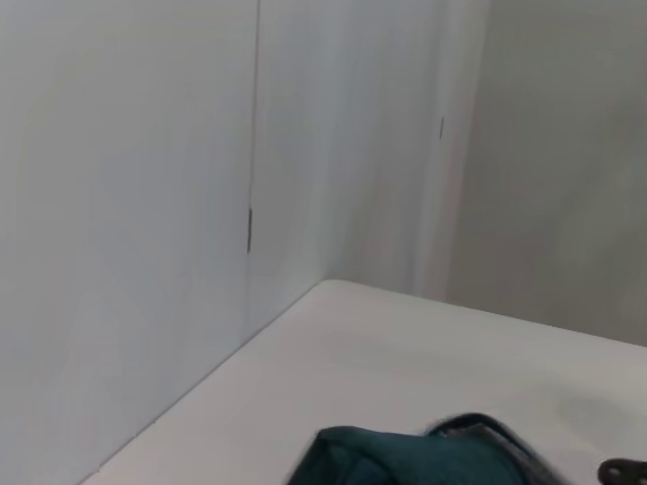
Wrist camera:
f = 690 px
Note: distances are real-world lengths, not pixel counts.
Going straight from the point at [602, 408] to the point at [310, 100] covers four hundred fifteen millimetres.
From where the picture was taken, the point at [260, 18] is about five hundred eighty millimetres away.
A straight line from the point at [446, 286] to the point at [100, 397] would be one thousand three hundred thirty-seven millimetres long.
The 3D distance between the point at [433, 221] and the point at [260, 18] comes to eight hundred ninety-four millimetres.
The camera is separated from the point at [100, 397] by four hundred eighty-five millimetres.
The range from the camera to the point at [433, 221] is one thousand four hundred seventeen millimetres.
